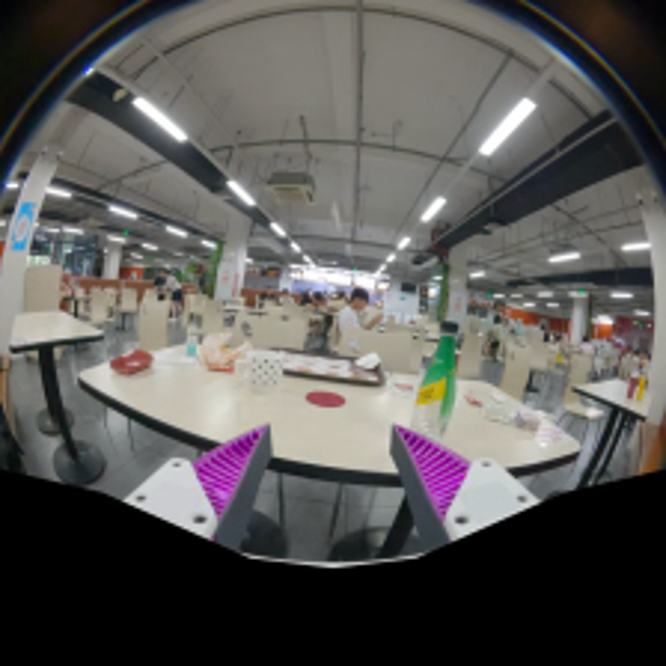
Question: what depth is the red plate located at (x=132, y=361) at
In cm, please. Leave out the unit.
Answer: 49.2

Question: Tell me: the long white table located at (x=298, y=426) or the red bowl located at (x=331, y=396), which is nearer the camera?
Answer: long white table

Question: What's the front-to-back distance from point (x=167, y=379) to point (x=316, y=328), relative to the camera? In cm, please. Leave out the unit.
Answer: 429.3

